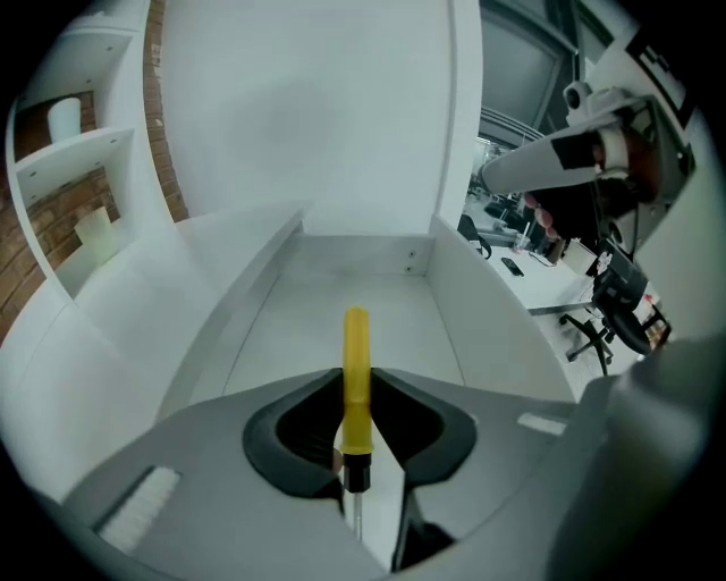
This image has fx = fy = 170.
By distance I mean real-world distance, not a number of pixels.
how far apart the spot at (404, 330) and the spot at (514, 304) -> The distance is about 0.147 m.
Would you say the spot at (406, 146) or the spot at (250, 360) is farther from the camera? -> I'd go with the spot at (406, 146).
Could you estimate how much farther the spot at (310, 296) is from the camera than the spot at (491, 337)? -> Estimated 0.145 m.
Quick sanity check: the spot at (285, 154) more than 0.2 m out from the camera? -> Yep.
